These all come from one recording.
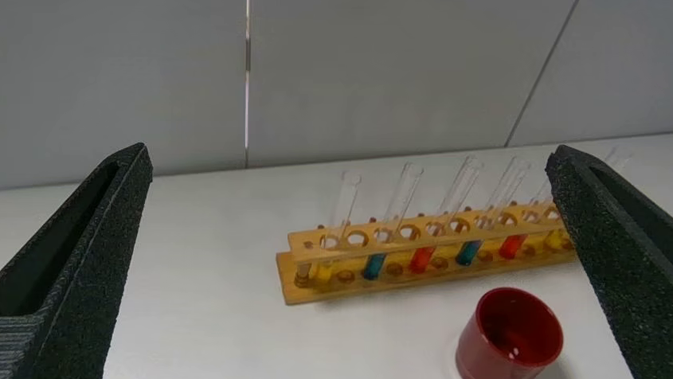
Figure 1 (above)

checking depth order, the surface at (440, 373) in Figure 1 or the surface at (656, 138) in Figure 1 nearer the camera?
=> surface at (440, 373) in Figure 1
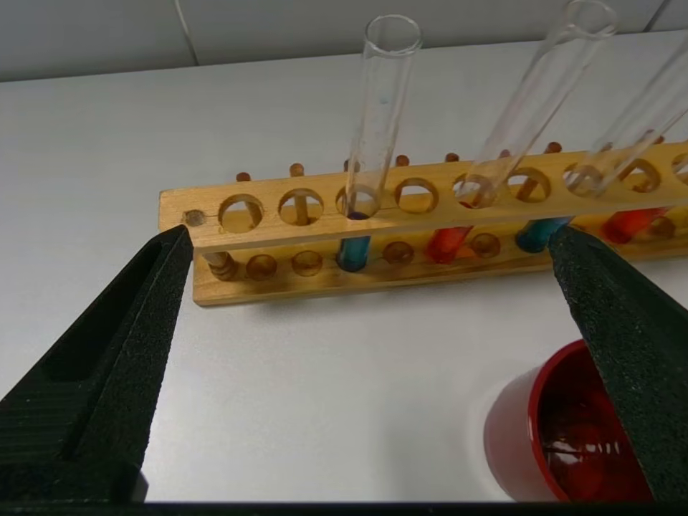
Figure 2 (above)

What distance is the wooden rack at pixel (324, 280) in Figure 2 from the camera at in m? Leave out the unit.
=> 0.30
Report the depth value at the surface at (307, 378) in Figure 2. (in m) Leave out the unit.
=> 0.29
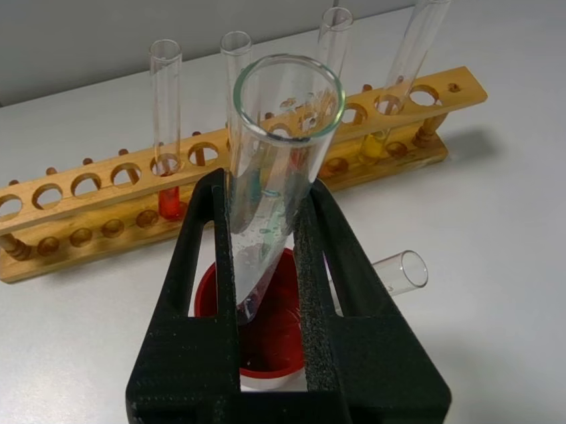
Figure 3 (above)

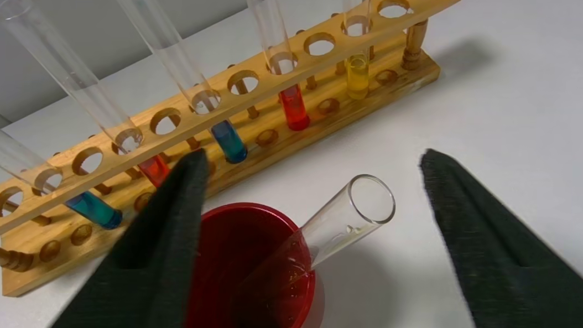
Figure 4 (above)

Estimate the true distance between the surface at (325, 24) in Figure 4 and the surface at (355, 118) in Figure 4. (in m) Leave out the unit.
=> 0.09
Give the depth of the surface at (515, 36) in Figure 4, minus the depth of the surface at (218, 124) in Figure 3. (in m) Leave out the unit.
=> -0.11
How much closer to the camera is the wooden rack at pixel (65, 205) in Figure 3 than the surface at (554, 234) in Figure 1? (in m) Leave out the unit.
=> 0.35
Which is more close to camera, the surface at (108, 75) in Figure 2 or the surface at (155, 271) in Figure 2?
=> surface at (155, 271) in Figure 2
